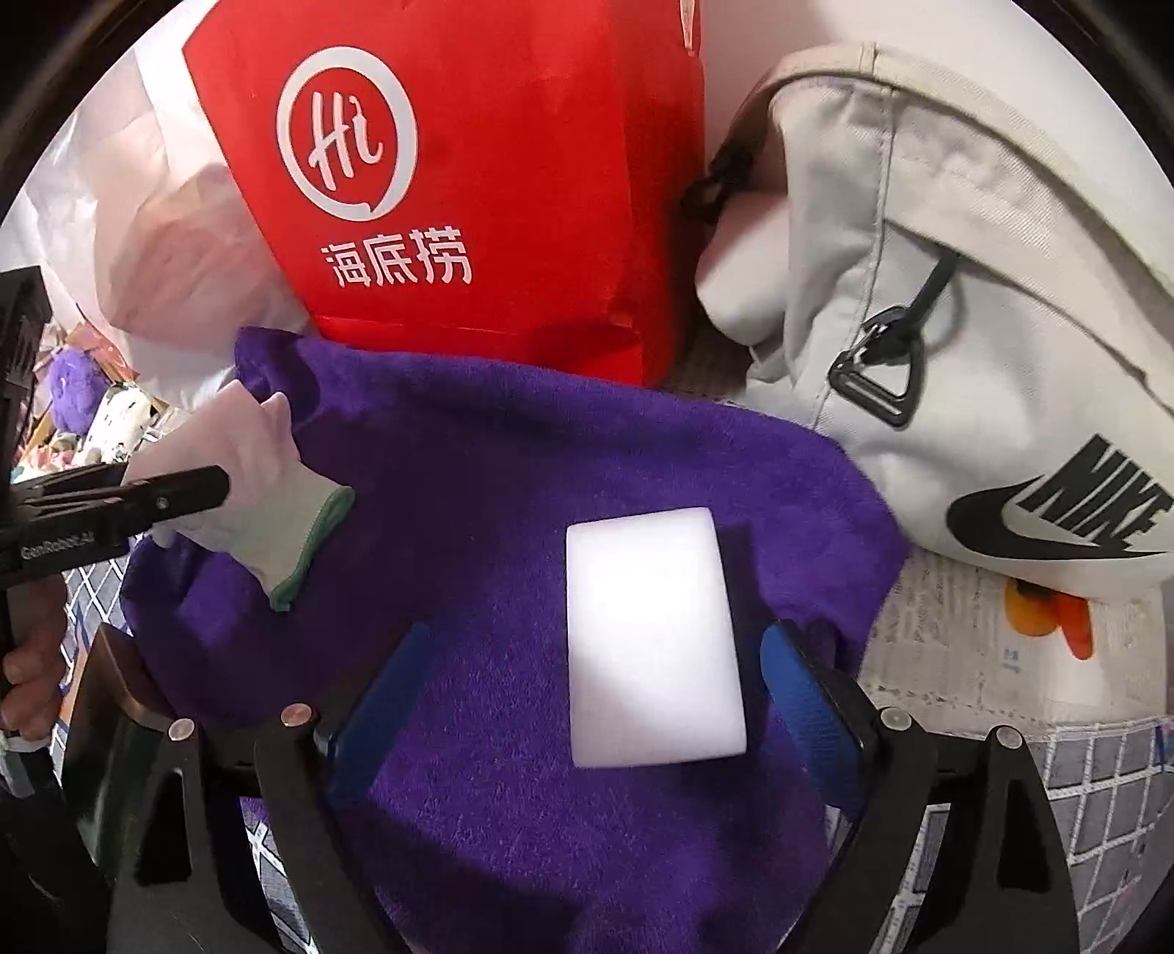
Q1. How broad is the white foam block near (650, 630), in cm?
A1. 4.9

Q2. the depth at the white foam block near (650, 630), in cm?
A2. 12.8

